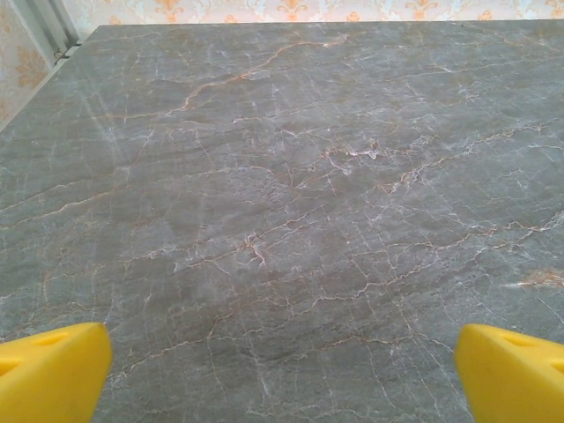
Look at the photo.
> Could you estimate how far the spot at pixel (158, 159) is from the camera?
25.1 cm.
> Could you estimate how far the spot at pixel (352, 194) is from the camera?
22.1 cm.
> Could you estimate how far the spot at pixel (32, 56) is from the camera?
40.0 cm.
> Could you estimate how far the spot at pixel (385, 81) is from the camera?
30.2 cm.
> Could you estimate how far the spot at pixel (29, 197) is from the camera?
23.4 cm.
